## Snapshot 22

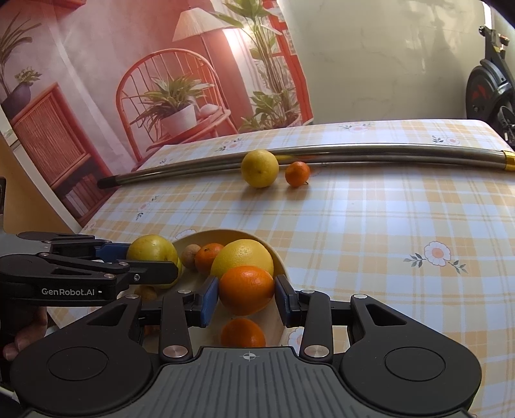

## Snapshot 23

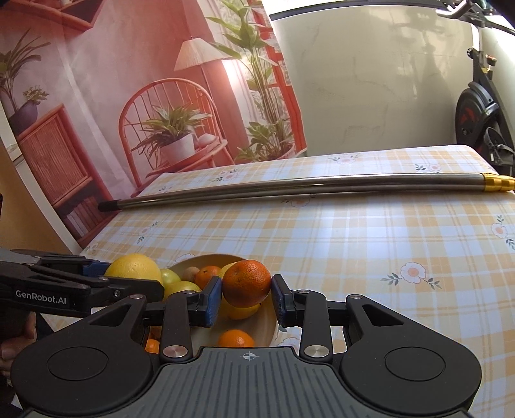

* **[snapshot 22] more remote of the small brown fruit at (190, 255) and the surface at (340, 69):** The surface at (340, 69)
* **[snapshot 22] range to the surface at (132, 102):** 26.8 inches
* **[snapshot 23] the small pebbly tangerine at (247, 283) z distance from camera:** 5.1 inches
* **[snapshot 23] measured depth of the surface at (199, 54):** 30.7 inches
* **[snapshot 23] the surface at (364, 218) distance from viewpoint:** 12.1 inches
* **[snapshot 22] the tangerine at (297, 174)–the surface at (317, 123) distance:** 47.4 inches
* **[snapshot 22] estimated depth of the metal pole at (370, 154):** 11.8 inches
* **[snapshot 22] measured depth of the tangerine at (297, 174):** 12.3 inches
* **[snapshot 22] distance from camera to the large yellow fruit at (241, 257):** 7.8 inches
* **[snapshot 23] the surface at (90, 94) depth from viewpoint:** 23.7 inches
